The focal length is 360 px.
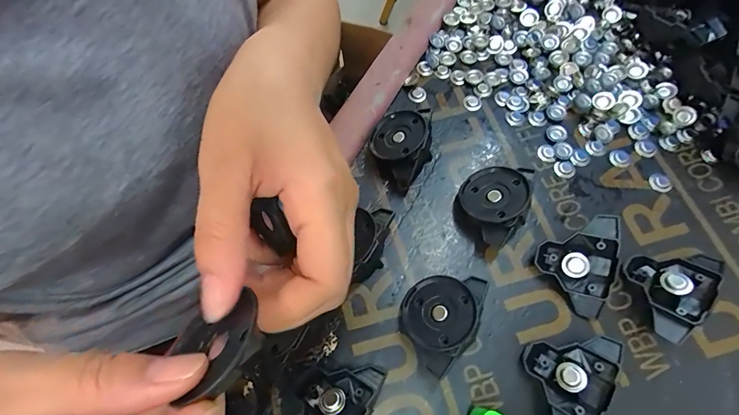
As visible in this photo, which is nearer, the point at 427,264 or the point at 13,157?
the point at 13,157

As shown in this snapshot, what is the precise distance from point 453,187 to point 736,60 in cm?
22.9

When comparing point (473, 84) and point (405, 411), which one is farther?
point (473, 84)

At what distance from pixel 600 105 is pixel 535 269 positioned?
0.14m

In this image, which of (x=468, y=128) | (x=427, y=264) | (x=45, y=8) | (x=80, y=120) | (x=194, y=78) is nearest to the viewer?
(x=45, y=8)

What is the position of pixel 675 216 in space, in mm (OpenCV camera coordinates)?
(202, 6, 239)

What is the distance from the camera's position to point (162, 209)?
0.770 ft

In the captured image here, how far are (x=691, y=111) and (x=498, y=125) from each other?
0.13m

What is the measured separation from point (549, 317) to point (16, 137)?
293 mm

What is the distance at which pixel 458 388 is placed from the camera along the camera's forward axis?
0.692 feet

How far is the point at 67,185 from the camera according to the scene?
0.18 m

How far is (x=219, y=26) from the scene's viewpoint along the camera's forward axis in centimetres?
21.2

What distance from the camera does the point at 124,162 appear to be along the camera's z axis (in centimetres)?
19.9

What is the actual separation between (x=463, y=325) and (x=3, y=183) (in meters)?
0.23

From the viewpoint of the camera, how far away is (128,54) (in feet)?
0.61

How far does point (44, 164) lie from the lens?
172mm

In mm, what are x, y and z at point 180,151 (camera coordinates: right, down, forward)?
(-115, -34, 221)

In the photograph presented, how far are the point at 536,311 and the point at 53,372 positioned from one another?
0.23 meters

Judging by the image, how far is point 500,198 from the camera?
23.3 cm

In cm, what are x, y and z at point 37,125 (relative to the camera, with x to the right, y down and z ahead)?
(-15.4, -3.8, 16.8)

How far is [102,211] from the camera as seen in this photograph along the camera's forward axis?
7.72 inches

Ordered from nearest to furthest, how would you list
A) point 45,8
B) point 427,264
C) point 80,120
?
point 45,8 < point 80,120 < point 427,264

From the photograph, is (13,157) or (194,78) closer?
(13,157)
